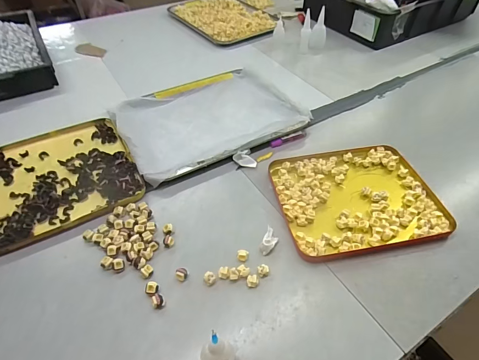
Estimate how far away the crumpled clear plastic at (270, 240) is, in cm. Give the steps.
Edge pixels: (273, 229), (262, 255)
Physical size: about 4.0 cm
Size in the image = sqrt((273 - 262)^2 + (255 - 229)^2) = 28 px
Focal length: about 310 px
Depth = focal length * physical size / size in the image = 310 * 4.0 / 28 = 44.3 cm
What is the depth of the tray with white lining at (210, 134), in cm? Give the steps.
Edge pixels: (143, 177), (309, 110)
Physical size: about 36.7 cm
Size in the image = sqrt((309 - 143)^2 + (177 - 110)^2) = 179 px
Depth = focal length * physical size / size in the image = 310 * 36.7 / 179 = 63.6 cm
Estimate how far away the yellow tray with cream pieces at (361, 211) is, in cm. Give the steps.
Edge pixels: (283, 216), (431, 188)
Physical size: about 24.8 cm
Size in the image = sqrt((431 - 283)^2 + (216 - 188)^2) = 151 px
Depth = focal length * physical size / size in the image = 310 * 24.8 / 151 = 50.9 cm
